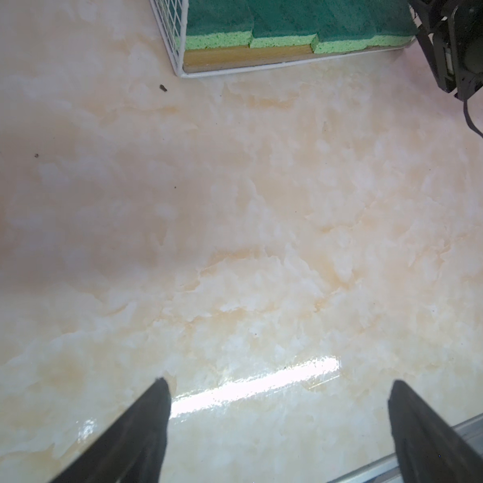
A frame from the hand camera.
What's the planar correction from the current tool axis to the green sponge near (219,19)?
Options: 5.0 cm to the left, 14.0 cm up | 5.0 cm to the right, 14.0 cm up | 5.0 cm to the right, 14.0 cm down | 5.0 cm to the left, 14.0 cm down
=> 5.0 cm to the left, 14.0 cm up
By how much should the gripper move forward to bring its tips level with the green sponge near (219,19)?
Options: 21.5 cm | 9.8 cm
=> 21.5 cm
